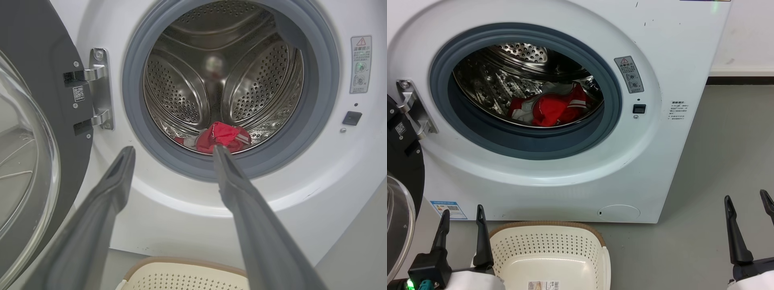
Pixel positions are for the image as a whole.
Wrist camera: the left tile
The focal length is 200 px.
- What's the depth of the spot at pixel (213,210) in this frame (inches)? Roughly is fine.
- 17 in
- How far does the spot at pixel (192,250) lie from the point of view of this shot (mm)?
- 513 mm
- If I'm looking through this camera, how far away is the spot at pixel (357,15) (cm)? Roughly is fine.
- 25 cm
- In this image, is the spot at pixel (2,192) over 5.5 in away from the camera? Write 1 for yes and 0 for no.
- 1
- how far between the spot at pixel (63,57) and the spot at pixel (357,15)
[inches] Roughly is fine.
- 15 in
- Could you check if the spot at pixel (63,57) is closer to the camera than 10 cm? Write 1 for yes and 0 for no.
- 0
